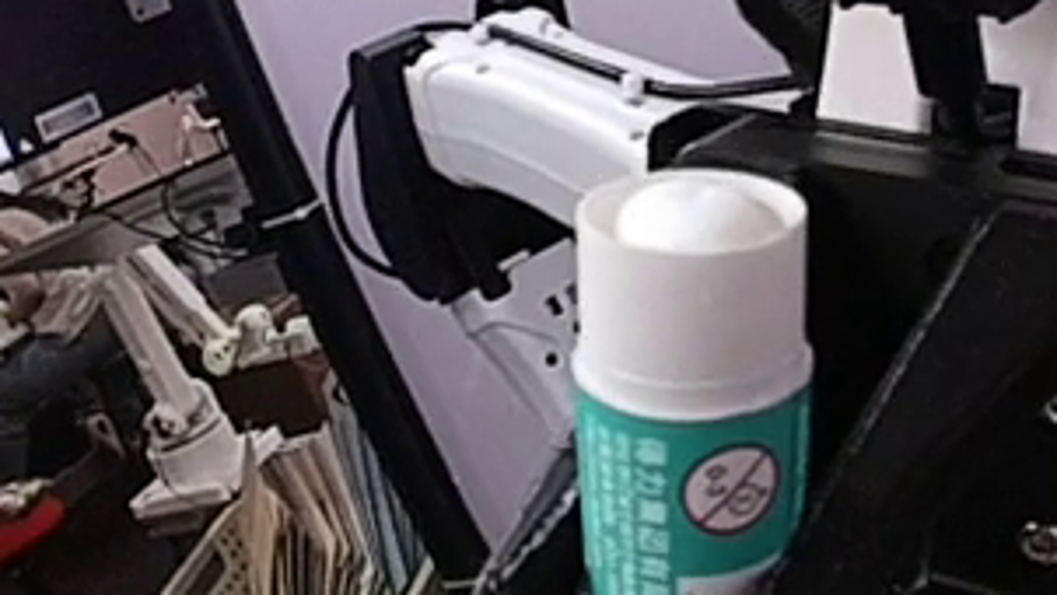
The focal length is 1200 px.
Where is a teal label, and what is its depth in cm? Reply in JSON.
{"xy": [694, 505], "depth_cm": 11.0}
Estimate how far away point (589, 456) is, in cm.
11.5
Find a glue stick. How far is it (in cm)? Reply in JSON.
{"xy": [694, 365], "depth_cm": 10.6}
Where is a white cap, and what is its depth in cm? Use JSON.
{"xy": [687, 253], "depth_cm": 10.4}
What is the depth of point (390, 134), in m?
0.461
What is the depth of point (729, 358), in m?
0.107
